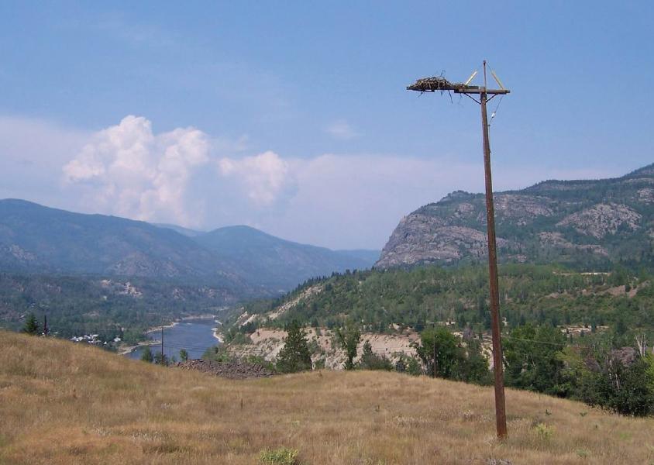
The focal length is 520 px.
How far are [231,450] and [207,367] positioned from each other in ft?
154

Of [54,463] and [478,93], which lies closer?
[54,463]

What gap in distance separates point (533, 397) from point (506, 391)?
11.1ft

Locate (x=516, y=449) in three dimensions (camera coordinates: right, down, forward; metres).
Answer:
(5.93, 6.80, 16.42)

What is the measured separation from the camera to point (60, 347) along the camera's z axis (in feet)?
119

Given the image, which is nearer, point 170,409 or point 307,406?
point 170,409

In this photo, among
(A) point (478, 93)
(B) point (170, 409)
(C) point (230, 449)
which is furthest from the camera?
(B) point (170, 409)

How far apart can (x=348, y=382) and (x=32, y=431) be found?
1187 inches

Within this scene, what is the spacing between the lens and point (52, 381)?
93.4ft

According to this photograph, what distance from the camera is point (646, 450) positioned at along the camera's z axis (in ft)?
56.0

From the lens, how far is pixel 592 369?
55.6m

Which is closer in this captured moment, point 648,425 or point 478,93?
point 478,93

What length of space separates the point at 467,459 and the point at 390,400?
19985mm

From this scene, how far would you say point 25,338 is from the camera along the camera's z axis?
37469mm

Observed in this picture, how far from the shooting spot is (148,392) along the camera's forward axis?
3020cm

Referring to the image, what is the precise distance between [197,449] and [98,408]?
35.4ft

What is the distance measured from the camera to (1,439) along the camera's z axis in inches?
587

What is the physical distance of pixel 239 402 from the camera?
2955 cm

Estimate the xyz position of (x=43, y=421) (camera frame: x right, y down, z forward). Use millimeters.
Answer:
(-10007, 6667, 18547)

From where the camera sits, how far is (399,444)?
1628cm

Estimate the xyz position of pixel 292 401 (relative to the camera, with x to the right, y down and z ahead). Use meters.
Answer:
(-2.08, 10.19, 31.59)

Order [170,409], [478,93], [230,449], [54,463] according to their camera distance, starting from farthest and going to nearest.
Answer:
[170,409] → [478,93] → [230,449] → [54,463]

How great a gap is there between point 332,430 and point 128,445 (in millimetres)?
7452
